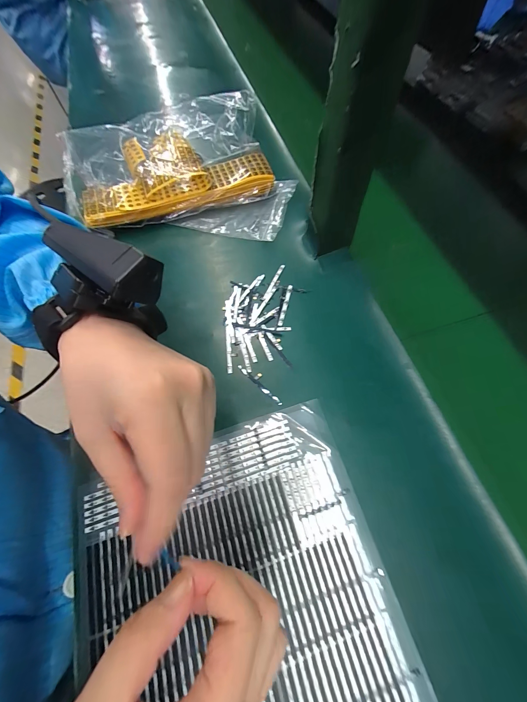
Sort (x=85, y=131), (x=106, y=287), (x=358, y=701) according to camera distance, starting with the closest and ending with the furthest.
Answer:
(x=106, y=287), (x=358, y=701), (x=85, y=131)

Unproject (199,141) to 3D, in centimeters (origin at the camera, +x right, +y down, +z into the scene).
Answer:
(-9.3, -31.8, 41.5)

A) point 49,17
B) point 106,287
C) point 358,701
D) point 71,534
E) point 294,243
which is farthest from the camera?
point 49,17

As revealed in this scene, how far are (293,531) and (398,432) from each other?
0.440 ft

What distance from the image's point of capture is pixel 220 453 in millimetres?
263

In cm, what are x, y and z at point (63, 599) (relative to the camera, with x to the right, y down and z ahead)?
(-15.9, 20.0, 23.0)

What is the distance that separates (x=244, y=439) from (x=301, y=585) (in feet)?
0.41

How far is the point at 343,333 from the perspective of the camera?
0.987 ft

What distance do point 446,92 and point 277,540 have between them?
0.83 meters

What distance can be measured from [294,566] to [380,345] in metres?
0.22

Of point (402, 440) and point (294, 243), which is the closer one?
point (402, 440)

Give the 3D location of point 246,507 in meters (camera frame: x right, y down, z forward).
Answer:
(-0.014, 0.141, 0.244)

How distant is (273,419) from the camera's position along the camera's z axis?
27.3 centimetres

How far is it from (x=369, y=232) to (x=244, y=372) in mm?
244

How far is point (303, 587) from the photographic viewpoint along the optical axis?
0.22 meters

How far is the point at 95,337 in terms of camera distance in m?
0.16

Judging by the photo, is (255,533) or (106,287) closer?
(106,287)

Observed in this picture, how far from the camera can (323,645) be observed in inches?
7.95

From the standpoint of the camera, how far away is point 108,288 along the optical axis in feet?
0.51

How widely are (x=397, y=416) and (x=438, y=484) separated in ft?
0.22

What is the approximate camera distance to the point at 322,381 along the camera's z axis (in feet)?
0.94

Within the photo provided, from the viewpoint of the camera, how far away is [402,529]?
8.85 inches
